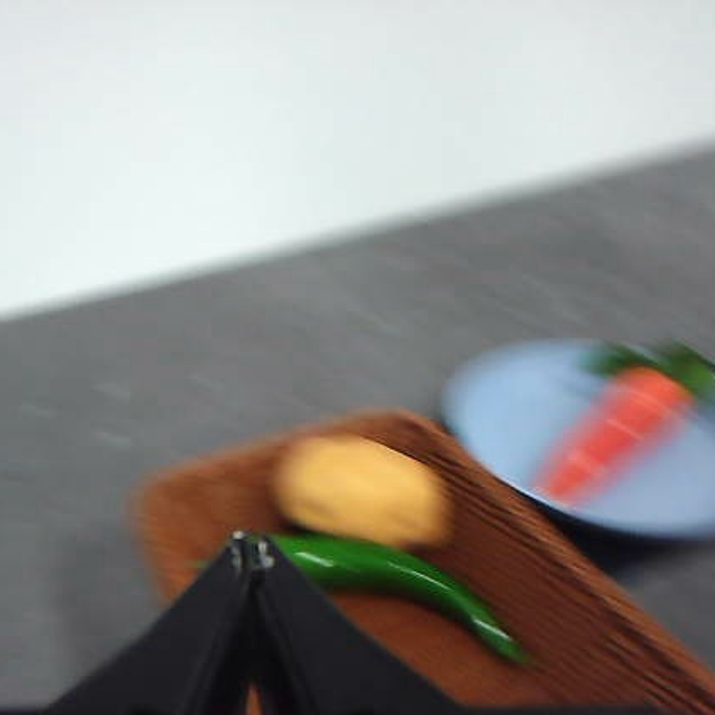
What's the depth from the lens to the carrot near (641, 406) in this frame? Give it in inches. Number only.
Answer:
20.0
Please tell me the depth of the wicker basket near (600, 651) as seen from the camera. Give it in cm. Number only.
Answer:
35.1
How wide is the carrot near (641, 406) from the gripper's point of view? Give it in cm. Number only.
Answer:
4.1
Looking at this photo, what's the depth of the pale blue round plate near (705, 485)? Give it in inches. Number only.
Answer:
19.2
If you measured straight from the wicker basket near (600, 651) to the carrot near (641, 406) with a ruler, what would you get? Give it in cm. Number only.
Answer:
21.7
